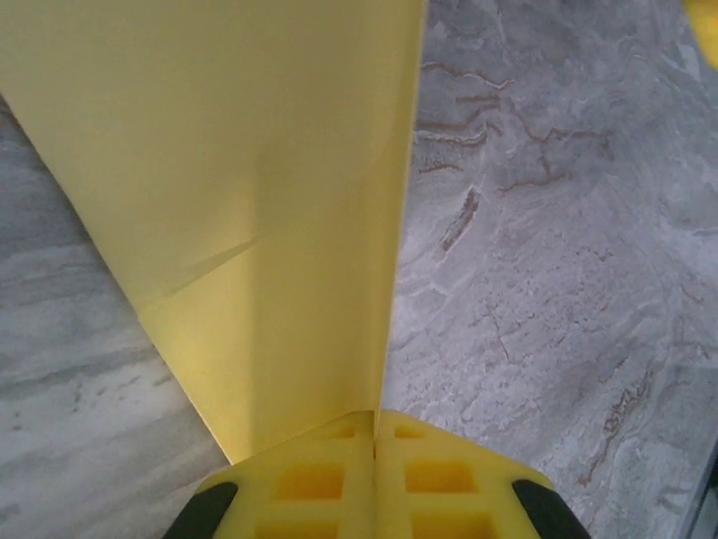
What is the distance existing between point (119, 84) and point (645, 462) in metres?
0.245

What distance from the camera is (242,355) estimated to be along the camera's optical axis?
8.9 cm

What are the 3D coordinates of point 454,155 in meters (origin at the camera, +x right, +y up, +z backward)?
(0.027, 0.034, -0.131)

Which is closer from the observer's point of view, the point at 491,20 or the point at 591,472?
the point at 491,20

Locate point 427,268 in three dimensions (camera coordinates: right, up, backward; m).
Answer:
(0.018, 0.000, -0.122)

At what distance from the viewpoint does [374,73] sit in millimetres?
109

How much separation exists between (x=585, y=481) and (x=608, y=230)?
0.102m

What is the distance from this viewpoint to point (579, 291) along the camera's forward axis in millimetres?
171

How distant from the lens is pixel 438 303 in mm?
124

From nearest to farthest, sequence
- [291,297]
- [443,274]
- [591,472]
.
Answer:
[291,297], [443,274], [591,472]

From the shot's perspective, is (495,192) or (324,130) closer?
(324,130)

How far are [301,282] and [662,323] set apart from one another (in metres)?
0.205

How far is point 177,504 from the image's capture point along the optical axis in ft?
0.265

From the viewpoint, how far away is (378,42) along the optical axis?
0.110 m

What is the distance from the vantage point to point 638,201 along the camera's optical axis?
208mm

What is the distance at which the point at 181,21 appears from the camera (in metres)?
0.082

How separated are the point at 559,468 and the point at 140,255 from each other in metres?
0.155

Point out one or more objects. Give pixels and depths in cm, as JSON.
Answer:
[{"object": "marble-patterned grey table", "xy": [539, 225], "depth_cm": 15.6}]
